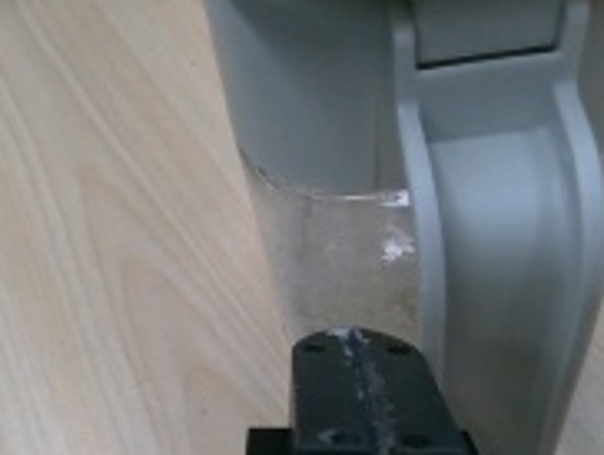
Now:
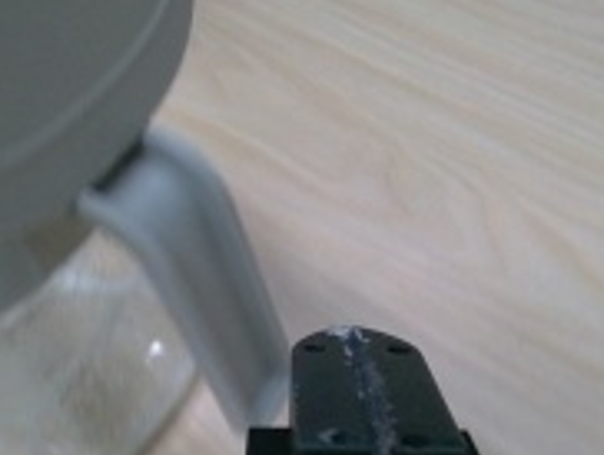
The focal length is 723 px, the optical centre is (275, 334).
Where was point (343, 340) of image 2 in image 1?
on the gripper
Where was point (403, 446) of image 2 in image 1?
on the gripper
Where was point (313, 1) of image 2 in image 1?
out of view
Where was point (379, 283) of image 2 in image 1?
out of view
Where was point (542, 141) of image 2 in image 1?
out of view
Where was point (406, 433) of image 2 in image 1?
on the gripper
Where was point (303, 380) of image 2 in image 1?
on the gripper
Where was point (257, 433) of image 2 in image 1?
on the gripper
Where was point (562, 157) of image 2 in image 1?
out of view
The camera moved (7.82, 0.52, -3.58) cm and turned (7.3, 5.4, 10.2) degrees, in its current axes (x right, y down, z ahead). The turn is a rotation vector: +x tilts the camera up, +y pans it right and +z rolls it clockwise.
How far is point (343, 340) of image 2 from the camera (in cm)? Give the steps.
Match in image 1: it moves with the camera, so can't triangulate
Depth ≈ 11.6 cm
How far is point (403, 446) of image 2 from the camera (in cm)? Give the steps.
Match in image 1: it moves with the camera, so can't triangulate
Depth ≈ 7.9 cm
